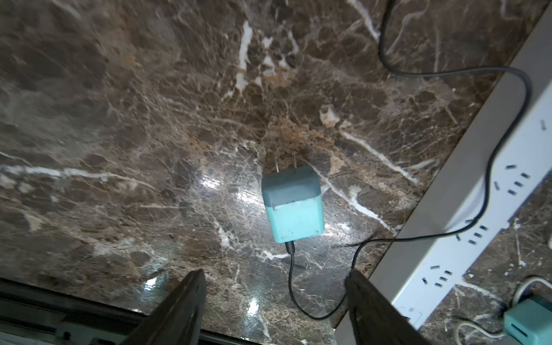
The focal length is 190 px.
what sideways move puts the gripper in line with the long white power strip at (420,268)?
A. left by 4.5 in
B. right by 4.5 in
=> B.
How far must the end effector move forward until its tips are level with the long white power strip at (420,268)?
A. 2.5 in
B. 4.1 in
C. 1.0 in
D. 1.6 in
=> D.
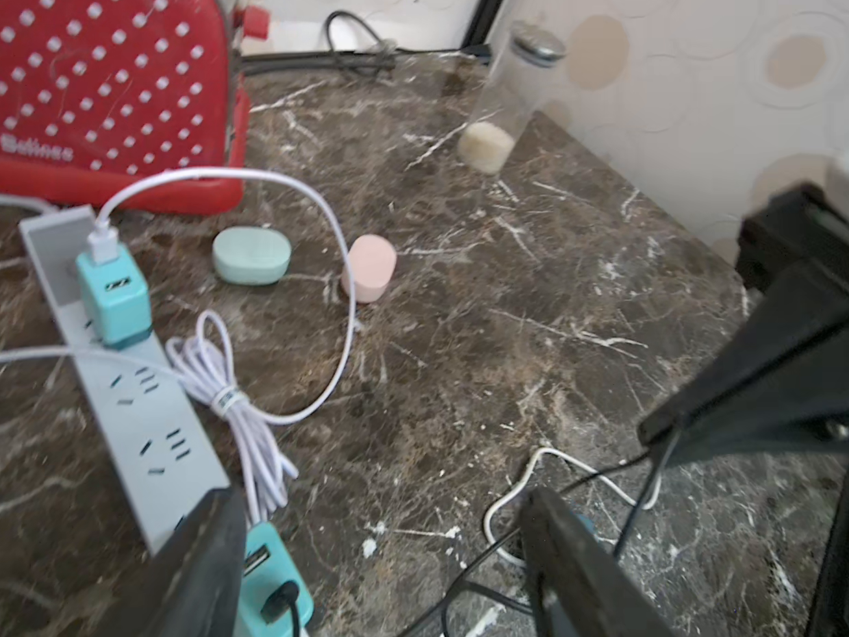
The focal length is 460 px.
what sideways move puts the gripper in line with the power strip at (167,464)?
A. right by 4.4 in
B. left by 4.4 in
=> B.
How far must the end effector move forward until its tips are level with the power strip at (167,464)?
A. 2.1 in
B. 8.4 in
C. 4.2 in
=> C.
